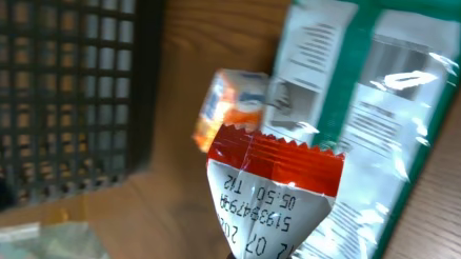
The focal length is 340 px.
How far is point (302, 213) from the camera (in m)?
0.076
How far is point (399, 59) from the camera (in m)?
0.198
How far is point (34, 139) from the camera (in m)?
0.406
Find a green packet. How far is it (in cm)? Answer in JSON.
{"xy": [373, 52], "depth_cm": 20.8}
